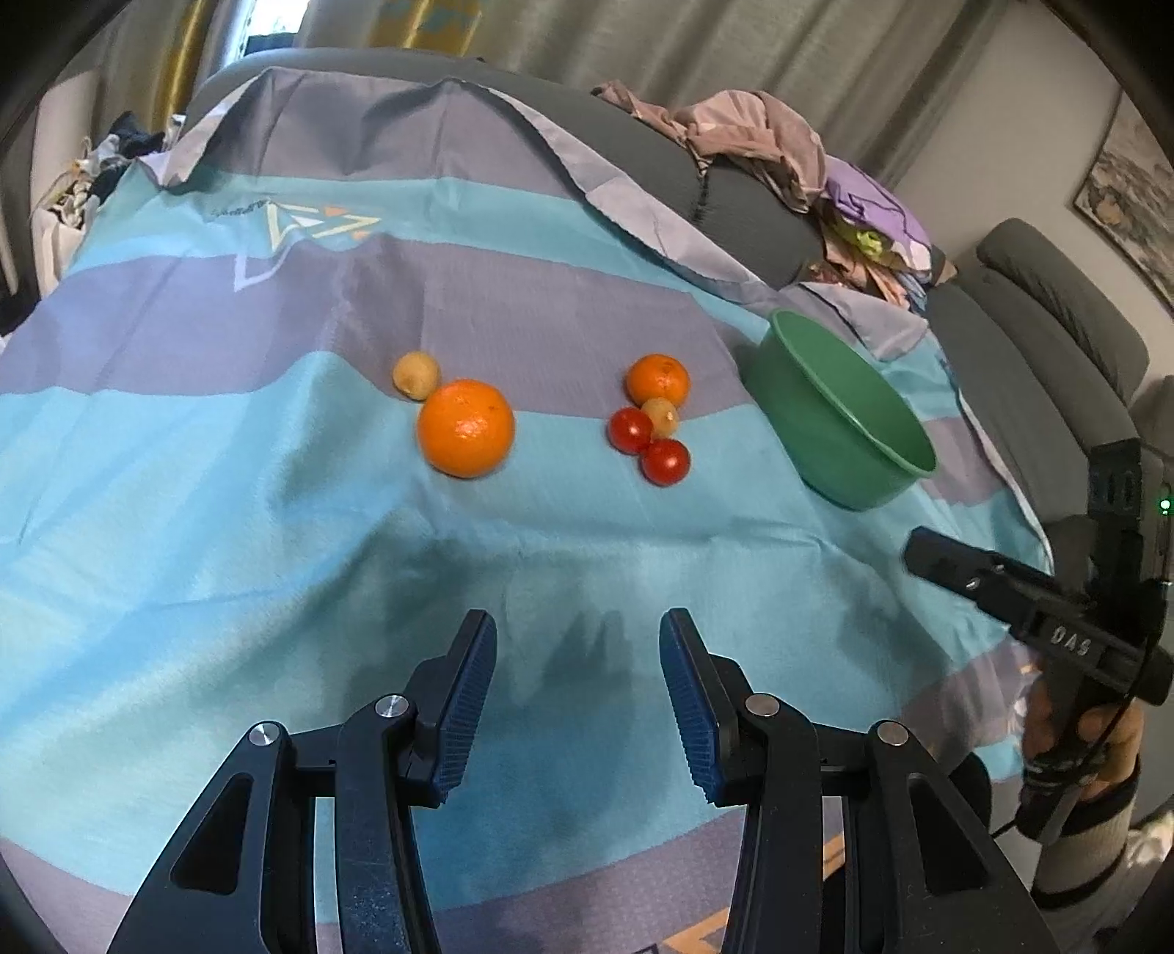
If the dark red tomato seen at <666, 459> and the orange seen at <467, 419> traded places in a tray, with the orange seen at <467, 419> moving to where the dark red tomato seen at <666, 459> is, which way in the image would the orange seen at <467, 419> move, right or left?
Right.

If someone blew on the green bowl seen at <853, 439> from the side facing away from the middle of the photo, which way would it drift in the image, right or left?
Left.

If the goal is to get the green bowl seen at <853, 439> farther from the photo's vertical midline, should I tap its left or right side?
Left.

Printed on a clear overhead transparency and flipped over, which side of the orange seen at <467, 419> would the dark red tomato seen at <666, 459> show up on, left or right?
Left.

